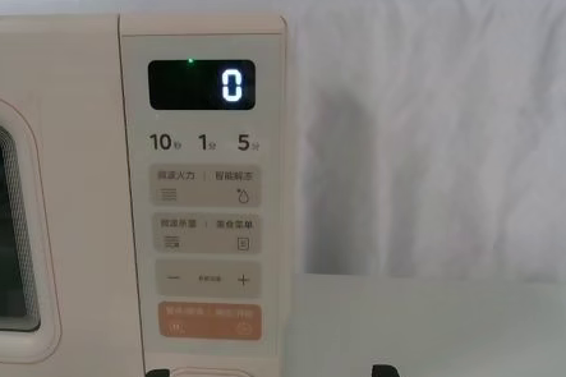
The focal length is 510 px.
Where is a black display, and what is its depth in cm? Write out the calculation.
Position in the image: (187, 83)
Endpoints: (148, 84), (254, 84)
Size in the image = 254 - 148 = 106 px
Physical size: about 5.2 cm
Distance from the camera = focal length * physical size / size in the image = 510 * 5.2 / 106 = 25.0 cm
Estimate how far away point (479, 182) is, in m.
0.599
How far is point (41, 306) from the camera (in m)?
0.296
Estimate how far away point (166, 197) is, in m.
0.267
